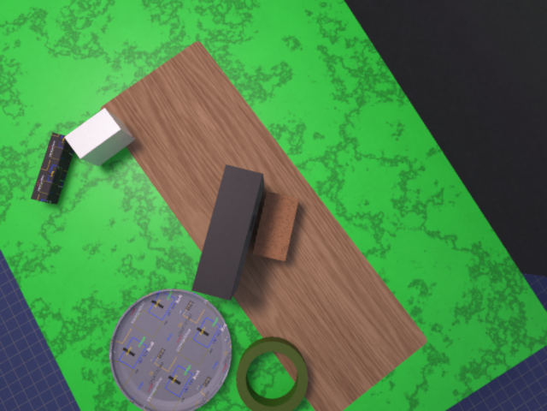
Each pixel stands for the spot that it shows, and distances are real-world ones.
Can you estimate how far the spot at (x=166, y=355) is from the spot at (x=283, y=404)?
19 centimetres
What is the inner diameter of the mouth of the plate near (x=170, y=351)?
18 centimetres
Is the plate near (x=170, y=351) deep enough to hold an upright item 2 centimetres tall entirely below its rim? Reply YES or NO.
NO
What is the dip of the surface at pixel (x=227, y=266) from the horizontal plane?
0 degrees
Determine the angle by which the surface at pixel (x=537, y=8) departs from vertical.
0 degrees
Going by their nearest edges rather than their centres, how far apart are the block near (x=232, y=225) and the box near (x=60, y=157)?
26 centimetres
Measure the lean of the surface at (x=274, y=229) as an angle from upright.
90 degrees
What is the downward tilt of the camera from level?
84 degrees
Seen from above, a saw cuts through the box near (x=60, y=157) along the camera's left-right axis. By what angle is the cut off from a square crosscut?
11 degrees
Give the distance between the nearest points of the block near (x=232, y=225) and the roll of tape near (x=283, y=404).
8 centimetres
